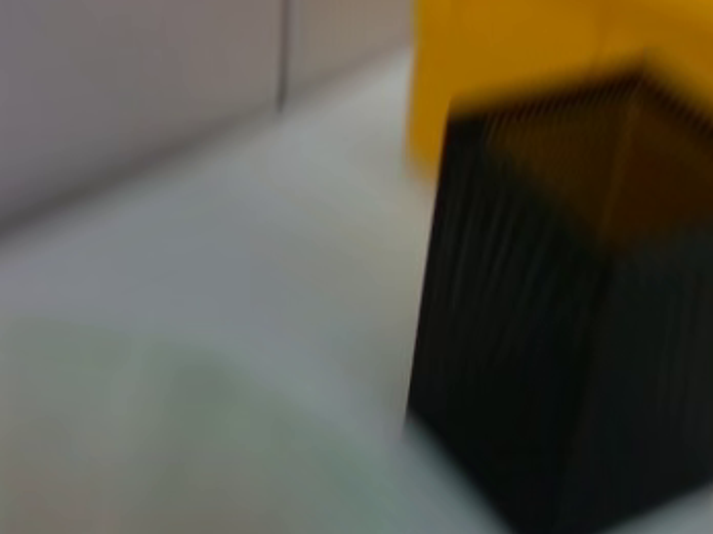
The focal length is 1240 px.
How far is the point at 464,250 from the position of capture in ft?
1.114

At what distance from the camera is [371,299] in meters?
0.439

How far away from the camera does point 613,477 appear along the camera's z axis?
1.130ft

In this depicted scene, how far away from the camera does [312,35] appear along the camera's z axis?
1.732ft

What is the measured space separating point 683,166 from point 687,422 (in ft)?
0.238

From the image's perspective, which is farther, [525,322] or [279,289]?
[279,289]

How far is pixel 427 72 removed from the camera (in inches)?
18.62

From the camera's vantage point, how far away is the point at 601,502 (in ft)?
1.143

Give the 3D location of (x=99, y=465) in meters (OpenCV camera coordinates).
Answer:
(-0.068, 0.053, 0.331)

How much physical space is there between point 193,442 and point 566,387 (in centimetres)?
9.7

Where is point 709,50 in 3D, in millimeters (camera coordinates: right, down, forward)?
(106, -65, 377)

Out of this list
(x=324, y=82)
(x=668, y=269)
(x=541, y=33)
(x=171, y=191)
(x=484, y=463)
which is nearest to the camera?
(x=668, y=269)

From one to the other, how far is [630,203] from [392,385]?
9.6 centimetres

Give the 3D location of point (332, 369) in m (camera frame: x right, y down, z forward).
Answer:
(-0.008, 0.034, 0.409)

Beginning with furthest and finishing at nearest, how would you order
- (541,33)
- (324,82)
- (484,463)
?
(324,82), (541,33), (484,463)

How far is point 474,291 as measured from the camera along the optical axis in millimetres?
341

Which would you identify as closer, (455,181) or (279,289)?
(455,181)

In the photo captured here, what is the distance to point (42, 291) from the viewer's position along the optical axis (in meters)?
0.429

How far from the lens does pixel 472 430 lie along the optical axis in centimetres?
36.1

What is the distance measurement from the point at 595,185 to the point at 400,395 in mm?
92

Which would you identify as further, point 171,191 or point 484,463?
point 171,191

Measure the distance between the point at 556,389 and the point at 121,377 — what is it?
11.4cm

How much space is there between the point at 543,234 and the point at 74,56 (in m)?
0.206
